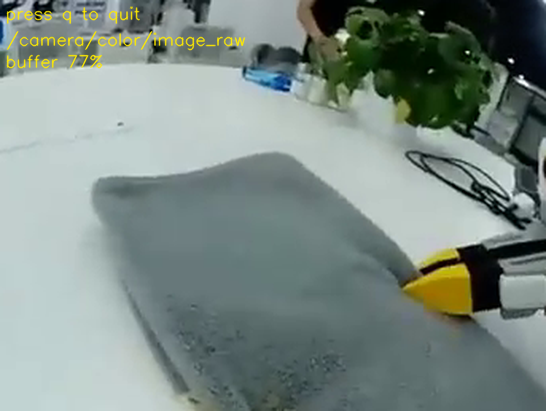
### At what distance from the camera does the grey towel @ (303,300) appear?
It's about 6.4 inches away.

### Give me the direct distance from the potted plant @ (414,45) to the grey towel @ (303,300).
Somewhere around 22.9 inches.

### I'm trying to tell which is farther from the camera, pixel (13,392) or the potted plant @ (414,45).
It would be the potted plant @ (414,45).

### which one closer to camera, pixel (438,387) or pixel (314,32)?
Pixel (438,387) is closer to the camera.

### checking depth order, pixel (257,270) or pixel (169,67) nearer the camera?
Pixel (257,270) is closest.

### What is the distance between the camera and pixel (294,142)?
It's 17.9 inches away.

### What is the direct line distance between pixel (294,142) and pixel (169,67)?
Approximately 23.2 inches.

